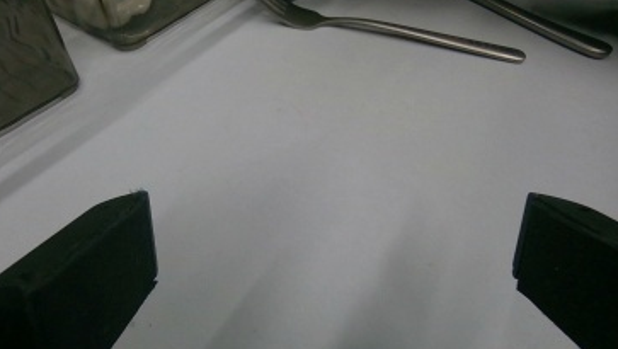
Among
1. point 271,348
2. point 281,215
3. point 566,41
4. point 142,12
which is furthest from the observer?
point 566,41

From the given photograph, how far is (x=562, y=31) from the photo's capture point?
0.26 m

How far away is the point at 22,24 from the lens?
0.487 feet

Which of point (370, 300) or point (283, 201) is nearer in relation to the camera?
point (370, 300)

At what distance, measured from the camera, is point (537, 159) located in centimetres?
19.2

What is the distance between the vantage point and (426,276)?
0.479ft

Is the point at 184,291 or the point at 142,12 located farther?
the point at 142,12

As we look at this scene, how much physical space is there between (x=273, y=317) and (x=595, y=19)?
32.8 centimetres

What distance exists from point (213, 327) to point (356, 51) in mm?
176

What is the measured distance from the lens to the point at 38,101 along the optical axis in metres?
0.17

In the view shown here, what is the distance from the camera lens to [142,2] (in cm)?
19.5

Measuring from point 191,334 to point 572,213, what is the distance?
4.52 inches

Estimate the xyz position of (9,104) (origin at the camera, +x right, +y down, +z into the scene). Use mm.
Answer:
(-131, -31, 158)

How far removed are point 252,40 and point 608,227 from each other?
202 millimetres

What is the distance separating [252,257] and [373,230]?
2.03 inches

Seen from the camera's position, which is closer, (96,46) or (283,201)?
(283,201)

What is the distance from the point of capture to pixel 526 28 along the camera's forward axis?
26.9 cm

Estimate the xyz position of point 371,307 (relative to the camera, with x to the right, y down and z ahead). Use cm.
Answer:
(2.3, 4.9, 13.6)

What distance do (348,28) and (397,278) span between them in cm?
17.0

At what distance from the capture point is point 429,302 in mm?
140

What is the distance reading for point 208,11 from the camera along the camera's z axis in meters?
0.24

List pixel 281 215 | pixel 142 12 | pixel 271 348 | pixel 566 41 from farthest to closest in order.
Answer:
pixel 566 41, pixel 142 12, pixel 281 215, pixel 271 348

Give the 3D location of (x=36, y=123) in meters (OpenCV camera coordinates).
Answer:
(-0.127, -0.024, 0.169)
